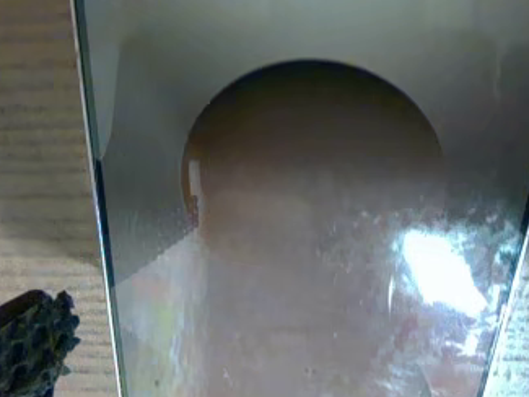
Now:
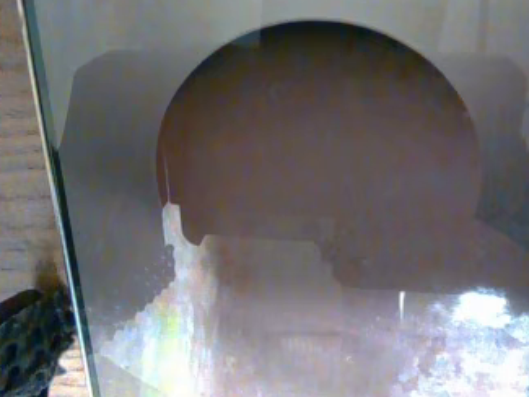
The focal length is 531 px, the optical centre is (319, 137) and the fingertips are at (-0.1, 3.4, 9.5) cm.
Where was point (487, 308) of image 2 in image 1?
[451, 293]
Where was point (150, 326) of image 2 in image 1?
[170, 305]
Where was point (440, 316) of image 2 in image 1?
[412, 300]
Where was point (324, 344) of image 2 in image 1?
[315, 323]
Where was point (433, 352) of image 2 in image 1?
[406, 330]
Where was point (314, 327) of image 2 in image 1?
[306, 308]
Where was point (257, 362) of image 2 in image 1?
[260, 337]
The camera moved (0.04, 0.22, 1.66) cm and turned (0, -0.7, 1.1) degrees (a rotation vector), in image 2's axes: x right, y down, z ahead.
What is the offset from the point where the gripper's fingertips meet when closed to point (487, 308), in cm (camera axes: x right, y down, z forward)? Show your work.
Match in image 1: (451, 293)
Lens distortion: small
With the camera's turn undone = (451, 293) rotated by (0, 0.7, -1.1) degrees = (461, 291)
Parallax in x = 461 - 487 = -26 px
Pixels from centre = 461 - 319 = 142 px
Depth = (focal length * move right - pixels from centre * move ahead) / parallax = (531 * 0.04 - 142 * 1.66) / (-26) = (21.24 - 235.72) / (-26) = -214.48 / (-26) = 8.2 cm
Right of the camera = (x - centre x) * depth / focal length = (487 - 319) * 8.2 / 531 = 2.6 cm
Down from the camera = (y - centre y) * depth / focal length = (308 - 137) * 8.2 / 531 = 2.6 cm
From the fingertips = (right, down, depth) - fingertips = (2.6, 2.6, 8.2) - (-0.1, 3.4, 9.5) = (2.7, -0.8, -1.3) cm
Between the fingers? maybe
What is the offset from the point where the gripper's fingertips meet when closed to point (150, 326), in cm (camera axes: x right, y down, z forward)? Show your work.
Match in image 1: (170, 305)
Lens distortion: small
With the camera's turn undone = (170, 305) rotated by (0, 0.7, -1.1) degrees = (180, 307)
Parallax in x = 180 - 150 = 30 px
Pixels from centre = 180 - 319 = -139 px
Depth = (focal length * move right - pixels from centre * move ahead) / parallax = (531 * 0.04 - (-139) * 1.66) / 30 = (21.24 - (-230.74)) / 30 = 251.98 / 30 = 8.4 cm
Right of the camera = (x - centre x) * depth / focal length = (150 - 319) * 8.4 / 531 = -2.7 cm
Down from the camera = (y - centre y) * depth / focal length = (326 - 137) * 8.4 / 531 = 3.0 cm
From the fingertips = (right, down, depth) - fingertips = (-2.7, 3.0, 8.4) - (-0.1, 3.4, 9.5) = (-2.6, -0.4, -1.1) cm
Between the fingers? maybe
